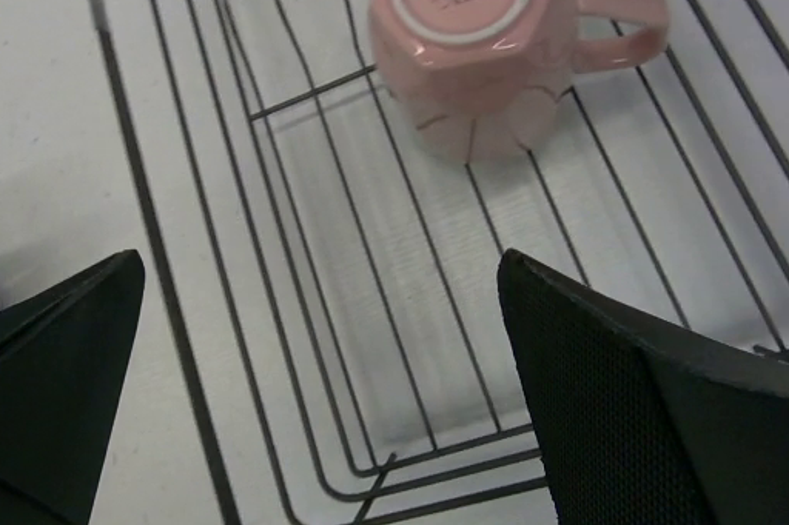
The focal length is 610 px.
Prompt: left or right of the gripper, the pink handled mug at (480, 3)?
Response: right

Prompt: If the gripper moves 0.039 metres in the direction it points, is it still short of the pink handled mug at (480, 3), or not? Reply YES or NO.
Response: YES

